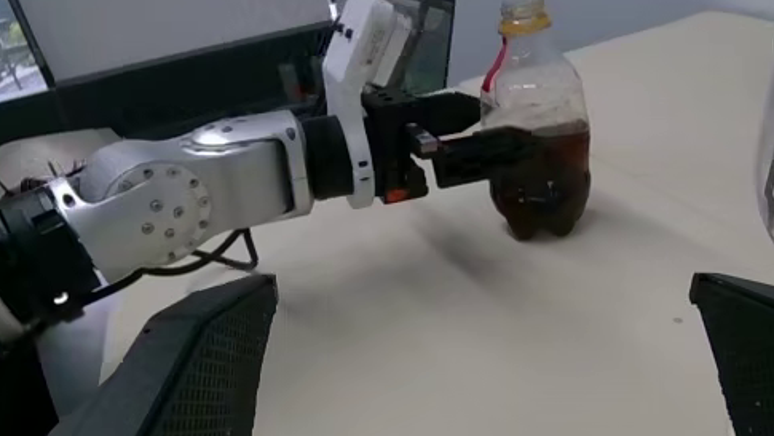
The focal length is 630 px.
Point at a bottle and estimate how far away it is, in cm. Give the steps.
Position in the image: (533, 95)
Opposite edges: (521, 2), (548, 230)
Size in pixels = sqrt((548 - 521)**2 + (230 - 2)**2) = 230 px
Physical size ~ 14.6 cm
Distance = focal length * physical size / size in pixels = 630 * 14.6 / 230 = 40.0 cm
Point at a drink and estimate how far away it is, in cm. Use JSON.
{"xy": [541, 194], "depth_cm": 40.7}
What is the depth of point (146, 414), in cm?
6.2
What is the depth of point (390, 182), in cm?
38.7
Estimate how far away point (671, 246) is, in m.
0.391
